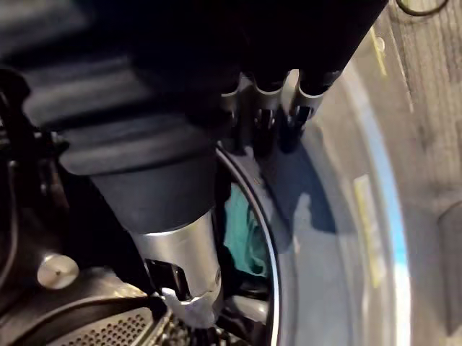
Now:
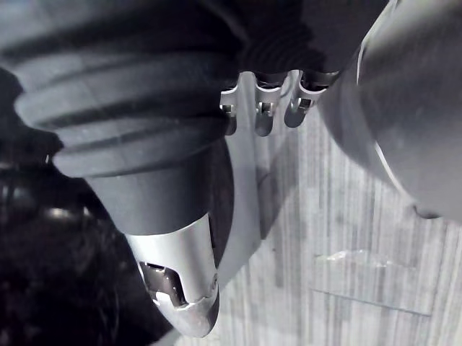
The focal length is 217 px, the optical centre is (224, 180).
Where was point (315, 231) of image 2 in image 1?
out of view
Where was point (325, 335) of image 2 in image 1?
out of view
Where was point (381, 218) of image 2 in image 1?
out of view
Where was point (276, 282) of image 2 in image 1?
out of view
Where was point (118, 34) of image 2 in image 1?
on the gripper
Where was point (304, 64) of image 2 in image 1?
on the gripper
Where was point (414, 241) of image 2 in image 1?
out of view
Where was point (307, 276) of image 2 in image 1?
out of view
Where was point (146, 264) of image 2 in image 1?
on the gripper
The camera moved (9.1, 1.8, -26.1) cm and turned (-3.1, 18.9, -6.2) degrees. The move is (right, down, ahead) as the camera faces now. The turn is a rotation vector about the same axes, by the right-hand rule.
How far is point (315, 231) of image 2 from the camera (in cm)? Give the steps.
In image 1: out of view, so can't triangulate
Estimated depth ≈ 61.1 cm
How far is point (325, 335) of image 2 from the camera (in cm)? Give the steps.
In image 1: out of view, so can't triangulate
Estimated depth ≈ 66.0 cm
